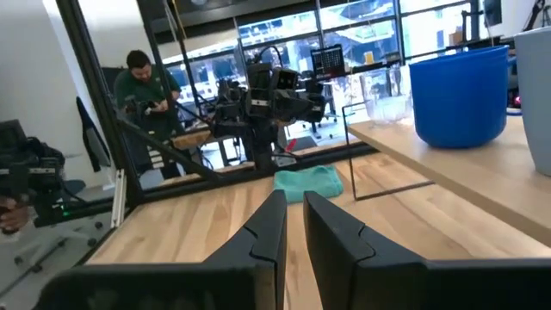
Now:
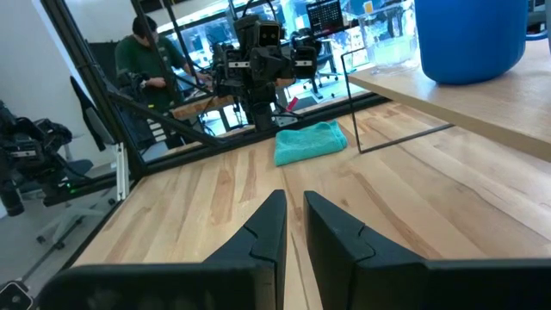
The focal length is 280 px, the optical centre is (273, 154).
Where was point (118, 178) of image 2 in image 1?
[114, 205]
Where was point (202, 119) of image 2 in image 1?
[201, 149]
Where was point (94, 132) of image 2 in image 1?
[91, 152]
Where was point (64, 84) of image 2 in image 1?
[69, 105]
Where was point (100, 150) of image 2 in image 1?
[94, 171]
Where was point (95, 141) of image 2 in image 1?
[91, 162]
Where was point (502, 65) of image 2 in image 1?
[485, 135]
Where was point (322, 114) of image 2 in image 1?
[320, 157]
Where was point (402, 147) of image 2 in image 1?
[397, 198]
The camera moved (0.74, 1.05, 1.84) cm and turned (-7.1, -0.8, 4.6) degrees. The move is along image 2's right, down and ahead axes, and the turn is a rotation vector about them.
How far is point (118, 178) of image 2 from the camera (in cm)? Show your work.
In image 1: (114, 205)
Lens distortion: small
Corrected for the turn = (114, 205) rotated by (7.1, 0.8, -4.6) degrees = (125, 182)
Shift in x = 125 - 118 = 7 px, too small to triangulate
Depth: about 68.3 cm
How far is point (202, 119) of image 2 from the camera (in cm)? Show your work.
In image 1: (201, 149)
Lens distortion: small
Corrected for the turn = (201, 149) rotated by (7.1, 0.8, -4.6) degrees = (203, 120)
Shift in x = 203 - 202 = 1 px, too small to triangulate
Depth: about 182.4 cm
